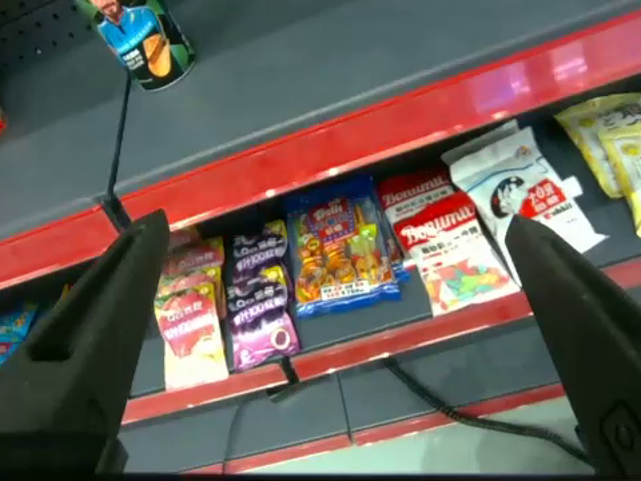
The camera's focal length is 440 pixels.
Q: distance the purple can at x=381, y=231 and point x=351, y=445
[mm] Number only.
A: Purple can not found
Q: From where this photo was taken, how far away is point x=72, y=410 in mm? Number only.
A: 72
Q: How far into the scene is point x=413, y=162, counting from the camera in mm? Number only.
A: 802
Q: Where in the image can you see any snack bags?
A: x=334, y=254
